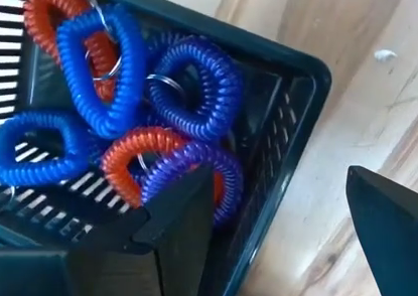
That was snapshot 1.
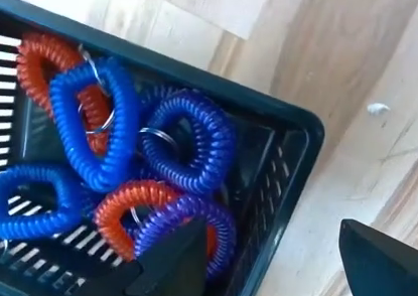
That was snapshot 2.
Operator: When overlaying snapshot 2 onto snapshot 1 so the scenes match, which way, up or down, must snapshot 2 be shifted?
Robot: Up.
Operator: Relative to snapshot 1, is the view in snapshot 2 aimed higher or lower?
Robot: Higher.
